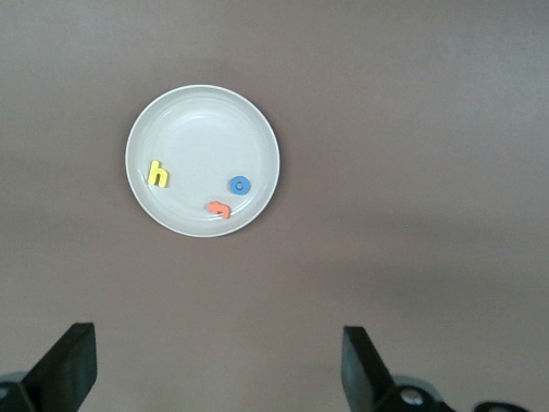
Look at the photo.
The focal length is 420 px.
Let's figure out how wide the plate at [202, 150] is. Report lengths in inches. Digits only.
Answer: 7.8
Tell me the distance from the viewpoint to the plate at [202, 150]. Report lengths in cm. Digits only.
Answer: 55.8
